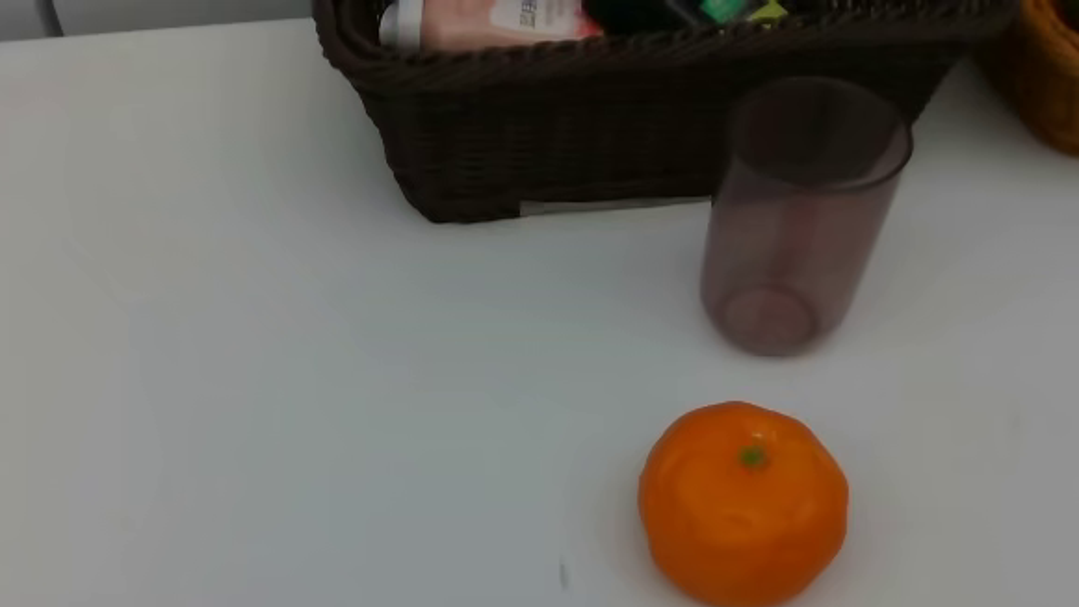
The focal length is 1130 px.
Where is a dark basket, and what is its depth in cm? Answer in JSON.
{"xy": [602, 119], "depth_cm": 50.6}
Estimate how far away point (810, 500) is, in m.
0.393
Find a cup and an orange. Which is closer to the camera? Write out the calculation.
Cup: pixel (821, 147), depth ≈ 44.9 cm
Orange: pixel (741, 496), depth ≈ 39.4 cm
Comparison: 39.4 < 44.9
Closer: orange
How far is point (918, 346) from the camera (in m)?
0.501
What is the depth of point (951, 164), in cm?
57.0
